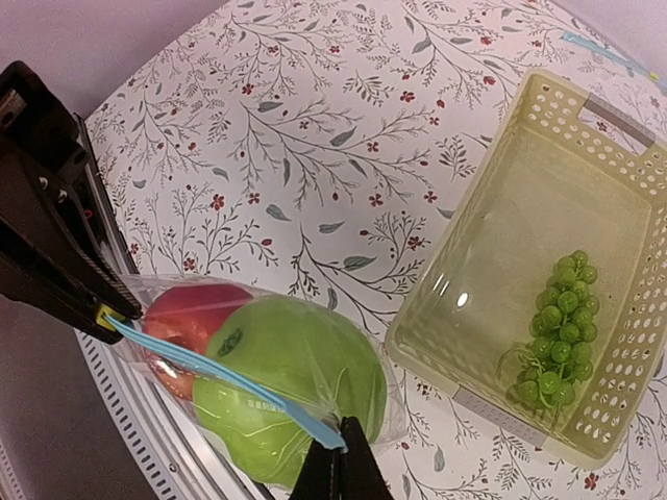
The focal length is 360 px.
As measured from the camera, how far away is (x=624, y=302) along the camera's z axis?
0.891 feet

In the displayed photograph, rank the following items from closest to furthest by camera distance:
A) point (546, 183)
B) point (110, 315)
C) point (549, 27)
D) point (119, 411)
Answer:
point (110, 315), point (546, 183), point (119, 411), point (549, 27)

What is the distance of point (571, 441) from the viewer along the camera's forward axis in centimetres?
23.1

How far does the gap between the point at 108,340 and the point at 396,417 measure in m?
0.26

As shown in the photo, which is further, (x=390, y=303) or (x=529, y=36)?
(x=529, y=36)

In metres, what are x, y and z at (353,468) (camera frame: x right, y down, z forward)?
(0.004, 0.047, 0.066)

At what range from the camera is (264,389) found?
3.60 inches

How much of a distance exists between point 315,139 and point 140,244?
0.817 ft

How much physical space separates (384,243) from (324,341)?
227 mm

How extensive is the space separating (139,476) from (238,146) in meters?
0.42

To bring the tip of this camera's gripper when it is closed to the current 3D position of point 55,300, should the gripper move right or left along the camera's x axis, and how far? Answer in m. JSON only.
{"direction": "left", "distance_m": 0.099}

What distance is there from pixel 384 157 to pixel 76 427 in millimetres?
522

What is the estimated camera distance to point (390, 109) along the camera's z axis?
0.38 metres

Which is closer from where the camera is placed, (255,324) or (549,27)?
(255,324)

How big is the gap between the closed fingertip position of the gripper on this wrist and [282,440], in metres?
0.02

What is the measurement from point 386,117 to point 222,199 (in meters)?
0.21

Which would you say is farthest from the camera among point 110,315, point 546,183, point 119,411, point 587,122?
point 119,411

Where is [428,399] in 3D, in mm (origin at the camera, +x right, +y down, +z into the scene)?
(84, 136, 294)

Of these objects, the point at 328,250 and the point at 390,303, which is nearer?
the point at 390,303

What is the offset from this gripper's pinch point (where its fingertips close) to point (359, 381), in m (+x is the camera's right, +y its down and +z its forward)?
(0.007, -0.007, 0.023)

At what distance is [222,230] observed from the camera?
1.238 ft

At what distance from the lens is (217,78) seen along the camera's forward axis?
447 millimetres

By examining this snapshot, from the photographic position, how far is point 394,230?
13.44 inches

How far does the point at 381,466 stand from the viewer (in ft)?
0.93

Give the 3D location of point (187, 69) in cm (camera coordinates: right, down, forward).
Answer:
(-22.8, -27.6, 46.9)

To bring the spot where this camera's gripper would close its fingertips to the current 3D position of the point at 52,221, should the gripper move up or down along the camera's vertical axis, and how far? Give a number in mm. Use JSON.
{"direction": "up", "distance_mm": 62}

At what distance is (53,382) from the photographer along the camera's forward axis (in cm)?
37.2
